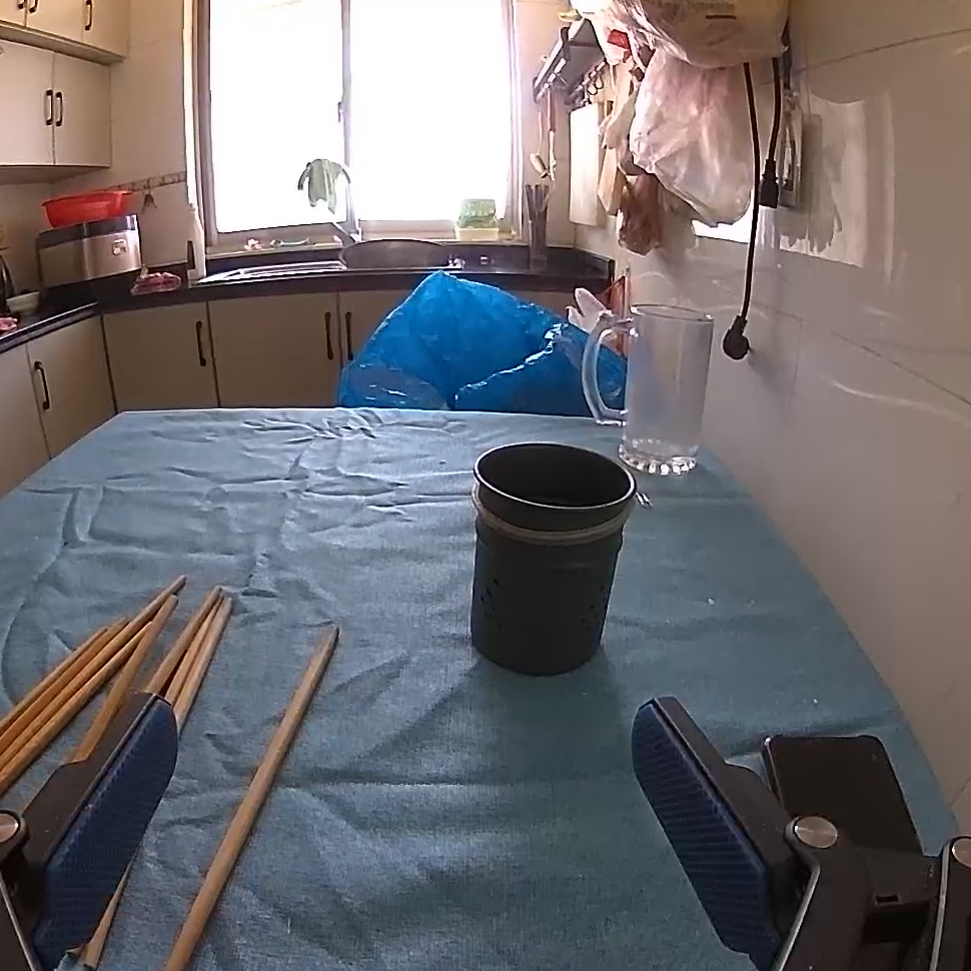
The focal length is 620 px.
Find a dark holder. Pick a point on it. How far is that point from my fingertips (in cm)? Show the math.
Where the fingertips would meet: pixel (408, 699), depth ≈ 12.9 cm
Dark holder: pixel (551, 574), depth ≈ 28.3 cm
Ahead = object depth - fingertip depth = 28.3 - 12.9 = 15.4 cm
Right of the fingertips ≈ 6.8 cm
Down from the fingertips ≈ -1.6 cm
Straight-line distance = sqrt(ahead^2 + right^2 + down^2) = sqrt(15.4^2 + 6.8^2 + (-1.6)^2) = 16.9 cm
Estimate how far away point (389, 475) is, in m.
0.535
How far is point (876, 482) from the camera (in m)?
0.435
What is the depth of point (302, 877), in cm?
20.8
